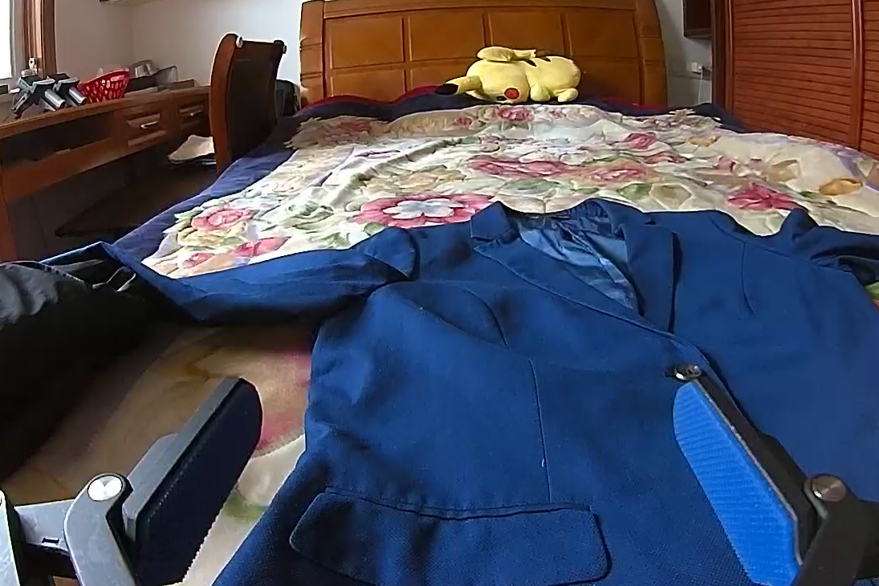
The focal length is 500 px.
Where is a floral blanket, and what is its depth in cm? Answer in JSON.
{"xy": [356, 175], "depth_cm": 87.8}
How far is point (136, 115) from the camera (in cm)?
129.3
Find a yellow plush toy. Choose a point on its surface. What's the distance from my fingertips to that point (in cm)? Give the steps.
Where the fingertips would meet: pixel (463, 374), depth ≈ 13.1 cm
Yellow plush toy: pixel (507, 77), depth ≈ 157.1 cm
Forward = object depth - fingertip depth = 157.1 - 13.1 = 144.0 cm
Right of the fingertips ≈ 14.4 cm
Down from the fingertips ≈ -58.8 cm
Distance = √(forward² + right² + down²) = √(144.0² + 14.4² + (-58.8)²) = 156.2 cm
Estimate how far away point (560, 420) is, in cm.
24.9
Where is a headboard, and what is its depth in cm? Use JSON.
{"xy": [382, 45], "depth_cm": 173.1}
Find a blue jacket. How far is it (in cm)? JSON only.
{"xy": [494, 537], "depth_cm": 18.2}
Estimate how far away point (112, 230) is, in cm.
98.0
